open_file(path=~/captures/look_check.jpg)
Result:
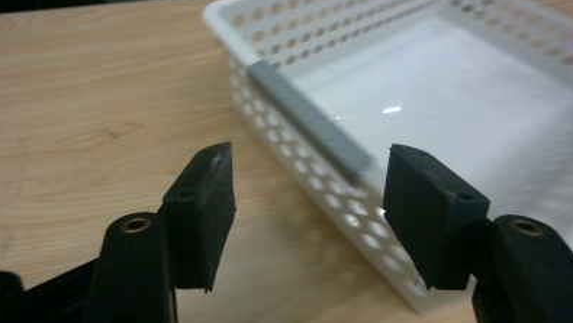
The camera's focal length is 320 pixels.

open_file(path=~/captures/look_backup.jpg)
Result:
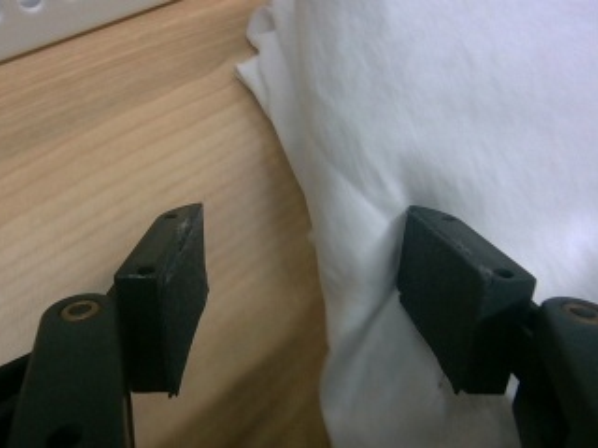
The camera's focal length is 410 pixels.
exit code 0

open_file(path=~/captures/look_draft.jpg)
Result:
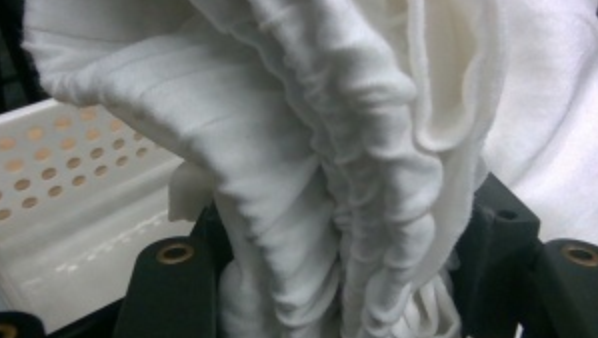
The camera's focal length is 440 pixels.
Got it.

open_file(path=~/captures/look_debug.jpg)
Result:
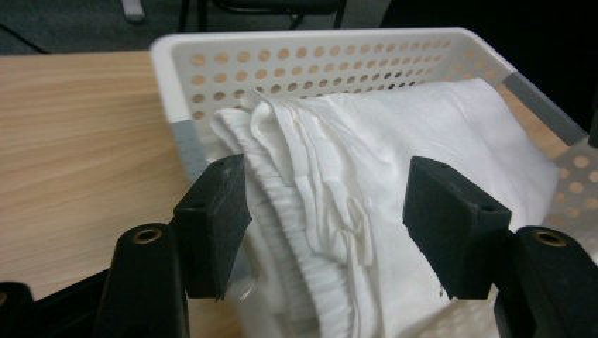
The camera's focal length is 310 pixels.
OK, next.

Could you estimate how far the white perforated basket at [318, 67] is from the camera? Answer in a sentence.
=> The white perforated basket at [318, 67] sits about 9.6 in away.
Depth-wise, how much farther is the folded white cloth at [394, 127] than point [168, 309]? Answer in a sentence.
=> That's about 5.8 in.
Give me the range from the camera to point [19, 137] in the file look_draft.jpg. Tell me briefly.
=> Approximately 9.4 in.
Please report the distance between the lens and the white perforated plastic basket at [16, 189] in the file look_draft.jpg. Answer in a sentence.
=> The camera is 10.0 in from the white perforated plastic basket at [16, 189] in the file look_draft.jpg.
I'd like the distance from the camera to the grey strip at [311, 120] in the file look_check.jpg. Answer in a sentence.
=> The camera is 5.8 in from the grey strip at [311, 120] in the file look_check.jpg.
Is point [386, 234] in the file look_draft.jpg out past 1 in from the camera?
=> Yes.
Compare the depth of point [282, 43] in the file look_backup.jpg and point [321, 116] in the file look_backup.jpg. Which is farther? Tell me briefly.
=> Point [282, 43] in the file look_backup.jpg, I'd say.
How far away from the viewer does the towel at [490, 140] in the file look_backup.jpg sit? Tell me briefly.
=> 4.2 in from the camera.
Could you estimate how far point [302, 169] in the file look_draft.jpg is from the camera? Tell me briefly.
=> Depth: 2.8 in.
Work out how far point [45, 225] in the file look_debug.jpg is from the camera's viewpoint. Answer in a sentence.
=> The depth is 7.0 in.
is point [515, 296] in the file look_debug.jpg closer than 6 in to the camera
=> Yes.
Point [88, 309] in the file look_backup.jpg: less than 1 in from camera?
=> No.
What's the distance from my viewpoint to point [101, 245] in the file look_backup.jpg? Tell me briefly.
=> About 4.9 in.
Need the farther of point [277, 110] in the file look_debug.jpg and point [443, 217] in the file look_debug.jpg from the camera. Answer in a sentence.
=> I think point [277, 110] in the file look_debug.jpg.
